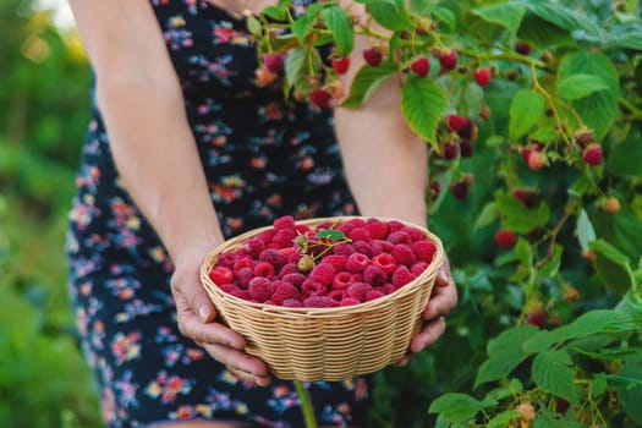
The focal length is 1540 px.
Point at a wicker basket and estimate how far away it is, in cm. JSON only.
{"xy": [325, 327], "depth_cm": 152.5}
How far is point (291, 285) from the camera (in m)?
1.54
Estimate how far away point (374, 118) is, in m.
1.92
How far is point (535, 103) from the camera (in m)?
1.79
